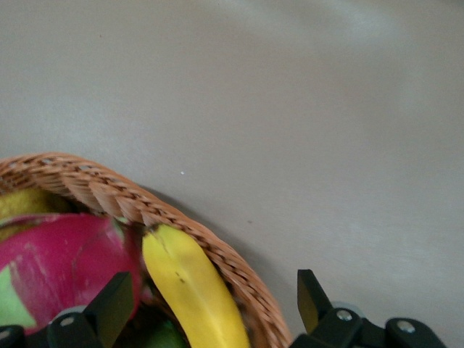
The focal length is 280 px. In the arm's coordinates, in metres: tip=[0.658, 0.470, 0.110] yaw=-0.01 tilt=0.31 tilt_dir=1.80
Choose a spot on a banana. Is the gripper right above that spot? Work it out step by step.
Banana: at (192, 287)
Where the gripper would land: (223, 266)
Offset right in the image ≈ -0.019 m
Offset up in the image ≈ -0.011 m
Image right, in the arm's axes = (cos(yaw), sin(yaw)) = (cos(-0.01), sin(-0.01)) = (1.000, -0.010)
Image up, in the arm's axes = (-sin(yaw), cos(yaw)) = (0.010, 1.000)
Move = offset right × image right + offset up × image up = -0.019 × (1.000, -0.010) + (-0.011) × (0.010, 1.000) = (-0.019, -0.011) m
Goal = tip + move = (0.658, 0.470) + (-0.019, -0.011) = (0.639, 0.459) m
Length of the move = √((-0.019)² + (-0.011)²) = 0.022 m
Lined up (within 0.02 m)? 0.022 ≥ 0.02, so no
